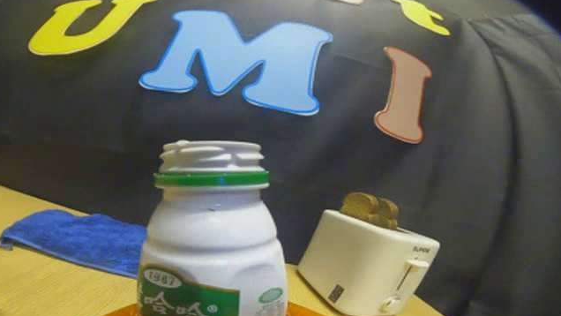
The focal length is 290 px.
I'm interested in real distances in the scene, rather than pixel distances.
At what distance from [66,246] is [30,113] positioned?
0.51 meters

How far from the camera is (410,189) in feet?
2.15

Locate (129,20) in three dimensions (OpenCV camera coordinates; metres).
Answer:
(-0.318, -0.407, 0.575)

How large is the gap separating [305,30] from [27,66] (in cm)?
71.1

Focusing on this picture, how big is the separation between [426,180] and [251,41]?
0.54 m

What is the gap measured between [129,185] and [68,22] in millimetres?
550

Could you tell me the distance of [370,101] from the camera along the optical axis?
65.3 centimetres

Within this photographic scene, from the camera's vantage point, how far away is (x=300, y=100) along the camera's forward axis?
0.62 metres

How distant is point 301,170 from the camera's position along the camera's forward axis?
615mm

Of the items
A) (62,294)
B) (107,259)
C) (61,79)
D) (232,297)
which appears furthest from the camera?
(61,79)

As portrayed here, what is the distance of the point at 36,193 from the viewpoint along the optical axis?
523 mm

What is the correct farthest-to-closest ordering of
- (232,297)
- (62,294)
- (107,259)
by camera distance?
(107,259) → (62,294) → (232,297)

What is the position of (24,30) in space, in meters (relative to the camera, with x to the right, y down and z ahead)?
(-0.658, -0.500, 0.529)

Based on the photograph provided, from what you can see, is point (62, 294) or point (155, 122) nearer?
point (62, 294)

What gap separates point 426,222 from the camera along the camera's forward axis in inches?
25.82

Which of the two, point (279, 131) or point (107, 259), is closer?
point (107, 259)

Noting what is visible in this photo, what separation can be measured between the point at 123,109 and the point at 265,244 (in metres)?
0.59

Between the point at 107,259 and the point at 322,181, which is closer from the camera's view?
the point at 107,259

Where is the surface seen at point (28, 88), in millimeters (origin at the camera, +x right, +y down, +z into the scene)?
(-604, -256, 527)

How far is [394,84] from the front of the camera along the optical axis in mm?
670

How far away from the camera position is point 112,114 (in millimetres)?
557

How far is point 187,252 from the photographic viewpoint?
0.264ft

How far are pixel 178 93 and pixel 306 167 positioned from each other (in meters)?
0.32
